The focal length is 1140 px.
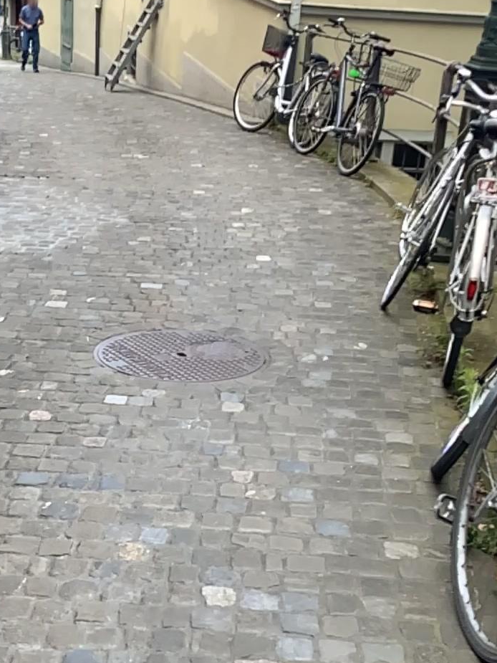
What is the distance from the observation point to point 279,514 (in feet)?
10.6

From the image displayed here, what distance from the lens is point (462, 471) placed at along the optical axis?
2.92 meters

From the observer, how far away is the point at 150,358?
14.8 ft

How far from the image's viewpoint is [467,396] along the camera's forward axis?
13.3 ft

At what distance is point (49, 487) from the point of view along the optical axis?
330cm

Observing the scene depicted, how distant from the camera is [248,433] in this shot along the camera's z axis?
12.5 ft
